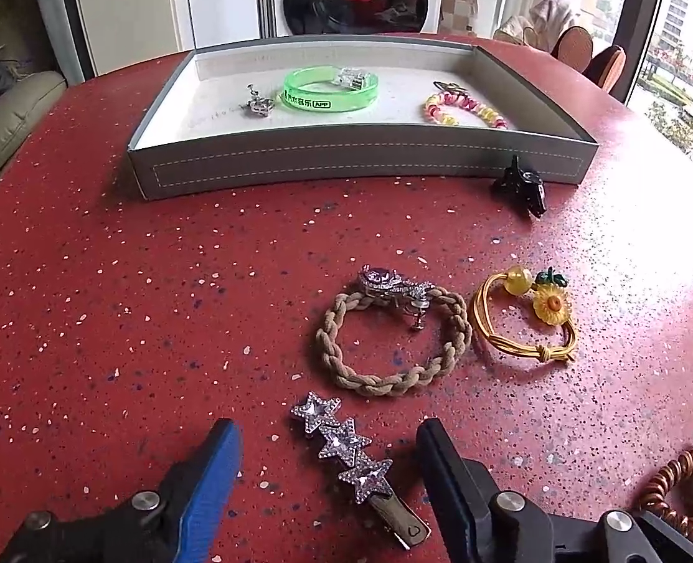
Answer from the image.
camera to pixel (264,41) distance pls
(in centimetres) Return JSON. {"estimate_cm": 31.2}
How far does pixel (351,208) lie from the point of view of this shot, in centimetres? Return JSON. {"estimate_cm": 19.6}
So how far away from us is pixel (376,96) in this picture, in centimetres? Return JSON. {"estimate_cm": 27.7}
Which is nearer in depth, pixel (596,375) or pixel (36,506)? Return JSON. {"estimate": "pixel (36,506)"}
